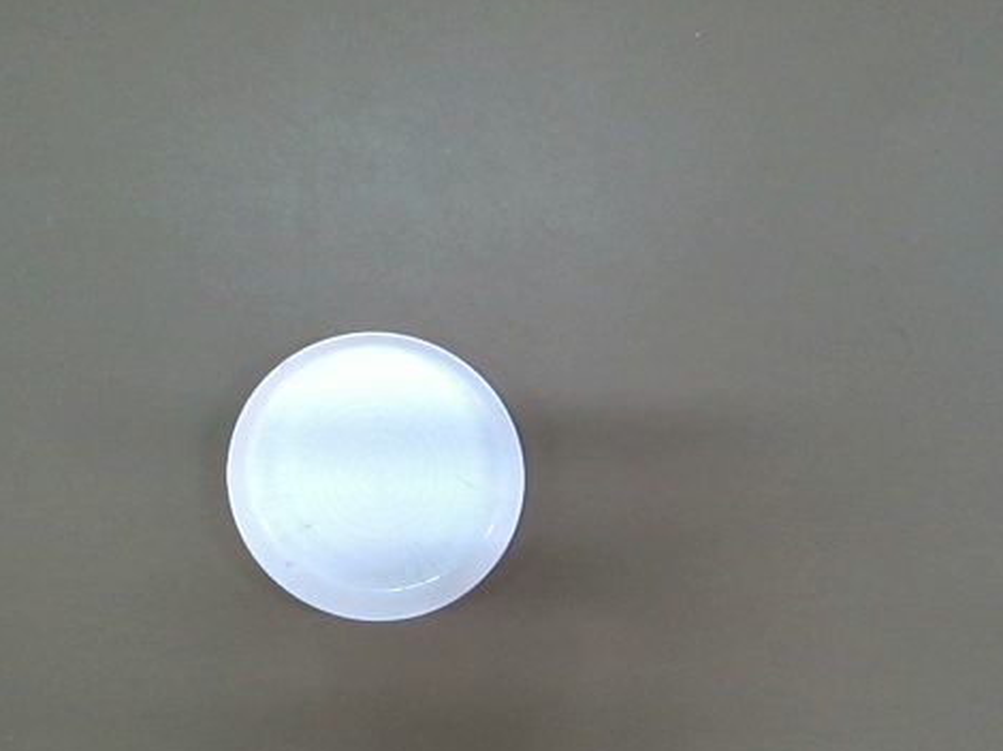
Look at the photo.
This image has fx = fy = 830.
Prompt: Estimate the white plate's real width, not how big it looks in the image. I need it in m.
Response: 0.184m

